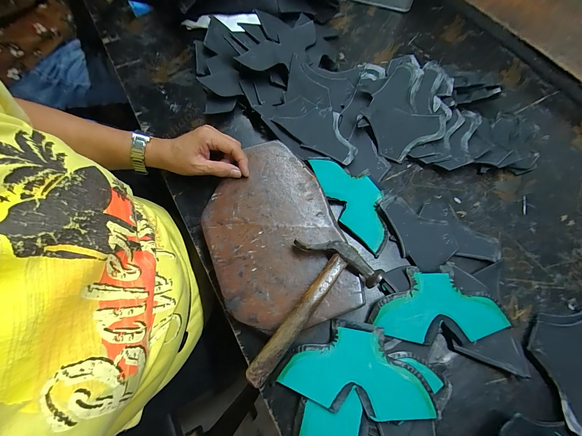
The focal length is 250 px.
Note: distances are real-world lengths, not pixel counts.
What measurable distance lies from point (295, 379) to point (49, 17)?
0.99 m

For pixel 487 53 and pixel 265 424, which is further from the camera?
pixel 265 424

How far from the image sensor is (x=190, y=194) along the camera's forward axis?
0.39 metres

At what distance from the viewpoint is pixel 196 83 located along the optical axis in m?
0.48

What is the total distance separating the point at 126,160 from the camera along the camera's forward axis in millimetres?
364

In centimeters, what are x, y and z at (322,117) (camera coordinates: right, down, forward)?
(5.3, -16.9, 42.5)

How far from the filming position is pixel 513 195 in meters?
0.40

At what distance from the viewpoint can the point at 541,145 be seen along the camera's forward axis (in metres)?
0.43

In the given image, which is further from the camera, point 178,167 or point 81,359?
point 178,167

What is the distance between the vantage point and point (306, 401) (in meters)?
0.28

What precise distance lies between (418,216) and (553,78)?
41.5 cm

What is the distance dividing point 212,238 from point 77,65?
0.71m

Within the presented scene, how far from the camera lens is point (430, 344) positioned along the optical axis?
300 millimetres

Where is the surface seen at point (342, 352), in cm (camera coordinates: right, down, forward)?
(6.0, 15.7, 29.5)

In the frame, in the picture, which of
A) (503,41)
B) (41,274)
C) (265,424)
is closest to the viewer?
(41,274)

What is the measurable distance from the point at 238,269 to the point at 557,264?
0.44 metres

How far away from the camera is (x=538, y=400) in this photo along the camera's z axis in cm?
28.8

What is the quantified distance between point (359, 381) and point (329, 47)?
0.58 meters

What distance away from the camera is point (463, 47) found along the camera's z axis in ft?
1.72

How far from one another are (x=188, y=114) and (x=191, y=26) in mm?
249

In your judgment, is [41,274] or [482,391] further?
[482,391]

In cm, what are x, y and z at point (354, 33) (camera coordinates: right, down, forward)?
(13.4, -39.1, 53.8)

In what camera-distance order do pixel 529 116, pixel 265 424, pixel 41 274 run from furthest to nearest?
pixel 265 424
pixel 529 116
pixel 41 274
